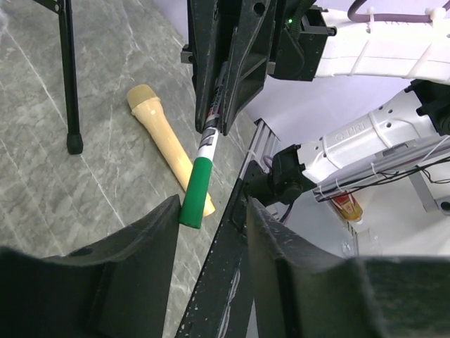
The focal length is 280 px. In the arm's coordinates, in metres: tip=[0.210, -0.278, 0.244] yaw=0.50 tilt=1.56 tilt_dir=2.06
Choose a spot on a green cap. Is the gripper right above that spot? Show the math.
Green cap: pixel (195, 190)
Where the gripper would land: (63, 287)
Offset right in the image ≈ -0.012 m, ignoring height (the point only appears right of the landing spot because of the viewpoint)
Offset up in the image ≈ 0.002 m
Image right, in the arm's axes = (cos(yaw), sin(yaw)) = (cos(0.50), sin(0.50)) = (0.878, 0.479)
Image up, in the arm's axes = (-sin(yaw), cos(yaw)) = (-0.479, 0.878)
Move = offset right * image right + offset up * image up = -0.012 * (0.878, 0.479) + 0.002 * (-0.479, 0.878) = (-0.011, -0.004) m
Goal = tip + move = (0.210, -0.278) + (-0.011, -0.004) = (0.199, -0.282) m
Distance to move = sqrt((-0.011)^2 + (-0.004)^2) = 0.012 m
Lined up (within 0.02 m)? 0.012 < 0.02, so yes
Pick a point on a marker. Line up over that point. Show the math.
Marker: pixel (211, 120)
Where the gripper would land: (63, 287)
Offset right in the image ≈ -0.012 m, ignoring height (the point only appears right of the landing spot because of the viewpoint)
Offset up in the image ≈ 0.052 m
Image right, in the arm's axes = (cos(yaw), sin(yaw)) = (cos(0.50), sin(0.50)) = (0.878, 0.479)
Image up, in the arm's axes = (-sin(yaw), cos(yaw)) = (-0.479, 0.878)
Move = offset right * image right + offset up * image up = -0.012 * (0.878, 0.479) + 0.052 * (-0.479, 0.878) = (-0.035, 0.040) m
Goal = tip + move = (0.210, -0.278) + (-0.035, 0.040) = (0.175, -0.238) m
Distance to move = sqrt((-0.035)^2 + 0.040^2) = 0.053 m
Lined up already (within 0.02 m)? 0.053 >= 0.02, so no
